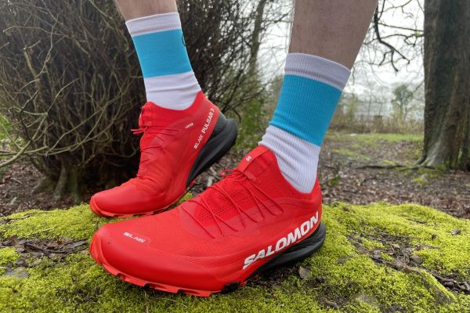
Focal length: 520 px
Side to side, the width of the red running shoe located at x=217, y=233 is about 4 inches.
